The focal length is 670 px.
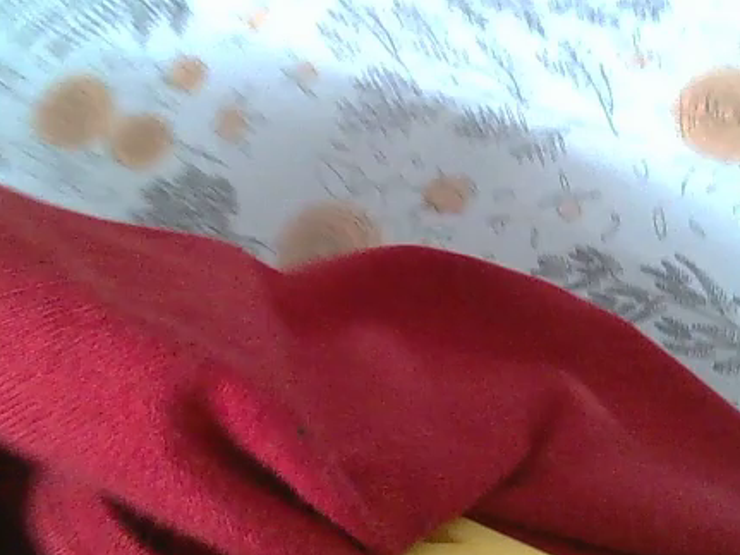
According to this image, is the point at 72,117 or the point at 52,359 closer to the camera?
the point at 52,359

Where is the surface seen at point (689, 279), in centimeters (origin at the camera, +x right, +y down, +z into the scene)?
(12.0, 0.1, 25.0)

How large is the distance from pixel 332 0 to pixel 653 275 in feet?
0.631

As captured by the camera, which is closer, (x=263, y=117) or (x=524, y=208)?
(x=524, y=208)

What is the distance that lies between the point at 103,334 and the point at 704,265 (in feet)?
0.778

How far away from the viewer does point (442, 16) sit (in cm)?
30.6

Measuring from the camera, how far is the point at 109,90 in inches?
12.53

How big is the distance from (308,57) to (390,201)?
0.278ft

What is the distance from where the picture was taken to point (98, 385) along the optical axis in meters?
0.070

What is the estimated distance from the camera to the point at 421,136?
287mm

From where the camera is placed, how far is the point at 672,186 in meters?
0.264

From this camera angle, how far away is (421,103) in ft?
0.958

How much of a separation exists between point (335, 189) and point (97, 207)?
108 mm

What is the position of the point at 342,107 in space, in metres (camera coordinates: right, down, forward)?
(-0.012, -0.075, 0.297)

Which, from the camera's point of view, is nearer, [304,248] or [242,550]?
[242,550]

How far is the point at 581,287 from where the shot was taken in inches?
10.02

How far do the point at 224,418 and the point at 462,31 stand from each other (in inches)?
10.46

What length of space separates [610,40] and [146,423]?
280 mm

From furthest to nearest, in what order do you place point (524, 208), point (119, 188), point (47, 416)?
point (119, 188) > point (524, 208) > point (47, 416)

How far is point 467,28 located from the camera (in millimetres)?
302

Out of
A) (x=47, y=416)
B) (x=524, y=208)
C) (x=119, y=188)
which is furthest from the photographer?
(x=119, y=188)

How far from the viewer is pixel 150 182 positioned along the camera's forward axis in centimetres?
29.8

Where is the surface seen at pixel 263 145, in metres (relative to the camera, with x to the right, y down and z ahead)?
(-0.047, -0.058, 0.296)
